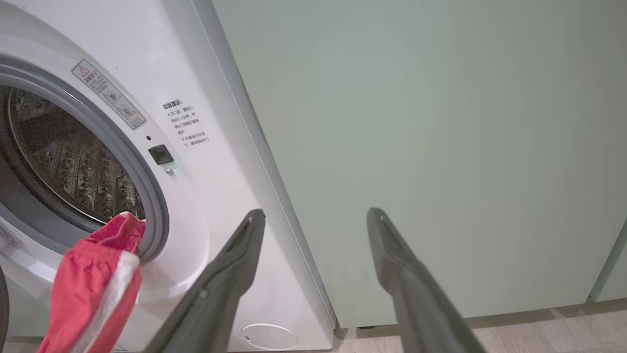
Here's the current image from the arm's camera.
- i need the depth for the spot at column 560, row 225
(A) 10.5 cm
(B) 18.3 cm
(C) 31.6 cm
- C
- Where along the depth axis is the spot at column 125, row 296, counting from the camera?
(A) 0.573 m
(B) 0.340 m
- B
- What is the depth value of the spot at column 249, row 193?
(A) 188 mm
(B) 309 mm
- B
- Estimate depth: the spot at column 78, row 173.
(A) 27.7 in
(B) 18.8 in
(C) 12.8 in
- B
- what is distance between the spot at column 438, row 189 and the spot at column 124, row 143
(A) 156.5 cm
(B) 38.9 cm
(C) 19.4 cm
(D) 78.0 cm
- B
